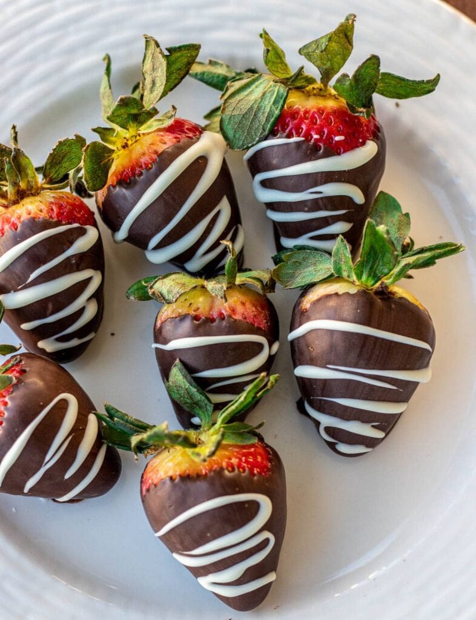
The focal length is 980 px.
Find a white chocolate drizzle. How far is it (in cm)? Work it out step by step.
Location: (357, 377)
Edges: (355, 454), (360, 324)
Size in pixels = √((360 − 355)² + (454 − 324)²) = 130 px
True size ≈ 3.3 cm
Distance from the camera = focal length × true size / size in pixels = 980 × 3.3 / 130 = 24.9 cm
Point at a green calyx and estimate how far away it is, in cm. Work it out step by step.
Location: (275, 84)
Edges: (209, 112), (438, 75)
Size in pixels = √((438 − 209)² + (112 − 75)²) = 232 px
True size ≈ 5.9 cm
Distance from the camera = focal length × true size / size in pixels = 980 × 5.9 / 232 = 24.9 cm
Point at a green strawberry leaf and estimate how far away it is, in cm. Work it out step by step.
Location: (421, 260)
Edges: (382, 278), (459, 243)
Size in pixels = √((459 − 382)² + (278 − 243)²) = 85 px
True size ≈ 2.1 cm
Distance from the camera = focal length × true size / size in pixels = 980 × 2.1 / 85 = 24.2 cm
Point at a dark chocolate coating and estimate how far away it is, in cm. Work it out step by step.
Location: (221, 520)
Edges: (151, 487), (280, 550)
Size in pixels = √((280 − 151)² + (550 − 487)²) = 144 px
True size ≈ 3.5 cm
Distance from the camera = focal length × true size / size in pixels = 980 × 3.5 / 144 = 23.8 cm
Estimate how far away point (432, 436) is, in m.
0.27
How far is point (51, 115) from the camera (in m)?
0.29
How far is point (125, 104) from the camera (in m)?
0.24
